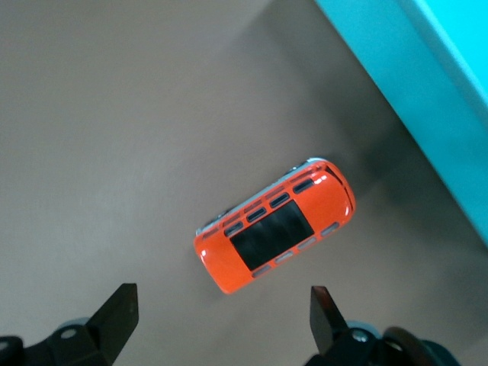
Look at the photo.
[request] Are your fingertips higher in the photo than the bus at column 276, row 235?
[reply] no
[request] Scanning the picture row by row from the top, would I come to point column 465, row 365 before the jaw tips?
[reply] no
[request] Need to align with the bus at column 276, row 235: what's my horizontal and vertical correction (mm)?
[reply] right by 32; up by 21
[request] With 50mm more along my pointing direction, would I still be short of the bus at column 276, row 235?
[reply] no
